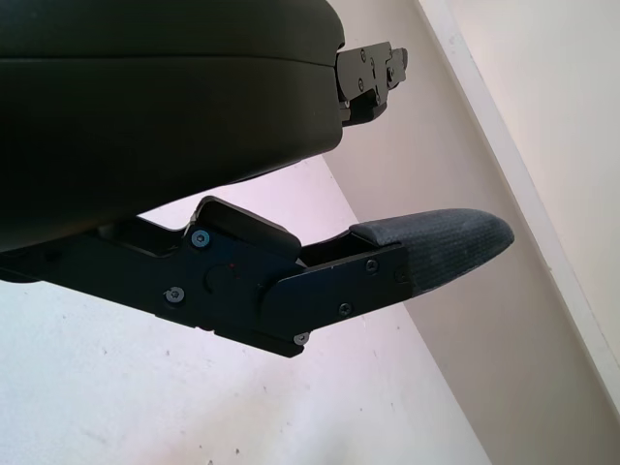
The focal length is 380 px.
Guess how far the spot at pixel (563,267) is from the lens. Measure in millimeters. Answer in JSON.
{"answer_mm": 523}
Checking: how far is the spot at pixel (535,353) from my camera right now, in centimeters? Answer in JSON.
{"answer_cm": 58.3}
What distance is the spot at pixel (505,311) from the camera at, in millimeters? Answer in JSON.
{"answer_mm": 572}
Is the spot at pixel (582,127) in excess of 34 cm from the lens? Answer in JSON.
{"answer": true}
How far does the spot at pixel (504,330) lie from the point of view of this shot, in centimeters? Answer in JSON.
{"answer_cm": 58.3}
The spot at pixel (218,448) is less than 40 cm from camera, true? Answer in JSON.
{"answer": true}
